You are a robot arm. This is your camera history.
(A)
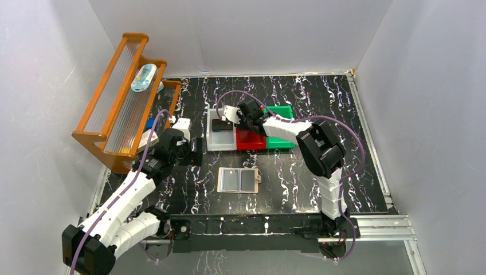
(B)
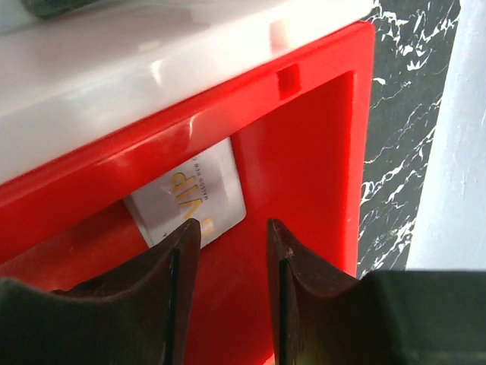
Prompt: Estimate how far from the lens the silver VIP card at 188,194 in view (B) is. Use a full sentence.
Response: The silver VIP card at 188,194 in view (B) is at a depth of 15.9 centimetres.

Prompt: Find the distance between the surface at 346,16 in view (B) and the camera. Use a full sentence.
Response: The z-distance from the camera to the surface at 346,16 in view (B) is 8.2 centimetres.

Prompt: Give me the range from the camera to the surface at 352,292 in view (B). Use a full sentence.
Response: The picture puts the surface at 352,292 in view (B) at a depth of 4.1 centimetres.

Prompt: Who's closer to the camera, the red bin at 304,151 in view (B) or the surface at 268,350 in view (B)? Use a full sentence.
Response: Looking at the red bin at 304,151 in view (B) and the surface at 268,350 in view (B), the camera sits closer to the red bin at 304,151 in view (B).

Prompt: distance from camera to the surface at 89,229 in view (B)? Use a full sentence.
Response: The distance from the camera to the surface at 89,229 in view (B) is 14.2 centimetres.

